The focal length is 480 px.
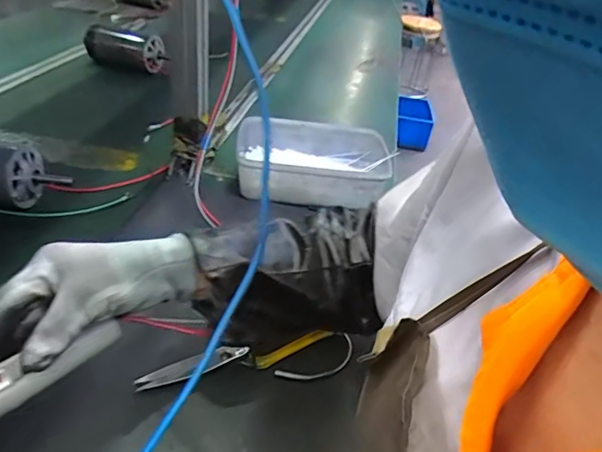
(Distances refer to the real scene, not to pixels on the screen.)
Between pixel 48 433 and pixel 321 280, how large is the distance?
24.8cm

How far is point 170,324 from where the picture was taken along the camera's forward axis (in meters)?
0.410

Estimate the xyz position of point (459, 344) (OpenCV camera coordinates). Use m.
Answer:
(0.077, 0.057, 0.229)

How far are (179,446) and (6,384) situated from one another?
0.142 metres

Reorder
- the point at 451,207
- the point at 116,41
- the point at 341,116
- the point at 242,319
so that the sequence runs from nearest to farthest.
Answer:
the point at 451,207
the point at 242,319
the point at 116,41
the point at 341,116

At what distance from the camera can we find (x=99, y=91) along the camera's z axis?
0.987 m

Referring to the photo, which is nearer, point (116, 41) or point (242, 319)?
point (242, 319)

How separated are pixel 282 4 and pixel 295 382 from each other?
1908mm

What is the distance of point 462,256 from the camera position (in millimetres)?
243

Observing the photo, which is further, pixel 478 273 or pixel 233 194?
pixel 233 194

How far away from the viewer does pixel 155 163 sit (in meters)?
0.732

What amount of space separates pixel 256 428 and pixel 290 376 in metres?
0.058

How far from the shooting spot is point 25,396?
1.063 feet

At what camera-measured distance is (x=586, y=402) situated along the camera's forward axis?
0.169 metres

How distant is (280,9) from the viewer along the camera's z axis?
78.55 inches

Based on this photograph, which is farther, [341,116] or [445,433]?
[341,116]

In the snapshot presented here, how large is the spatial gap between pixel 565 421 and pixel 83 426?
0.355 m

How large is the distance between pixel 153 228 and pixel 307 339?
11.22 inches

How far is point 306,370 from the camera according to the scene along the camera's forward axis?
1.495 ft

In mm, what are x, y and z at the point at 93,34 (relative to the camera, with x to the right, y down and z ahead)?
(-455, -420, 1039)

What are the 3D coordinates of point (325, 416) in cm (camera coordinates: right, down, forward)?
(2.2, 16.8, 41.8)

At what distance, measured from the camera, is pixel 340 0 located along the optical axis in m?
2.155

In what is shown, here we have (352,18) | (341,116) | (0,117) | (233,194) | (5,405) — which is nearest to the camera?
(5,405)
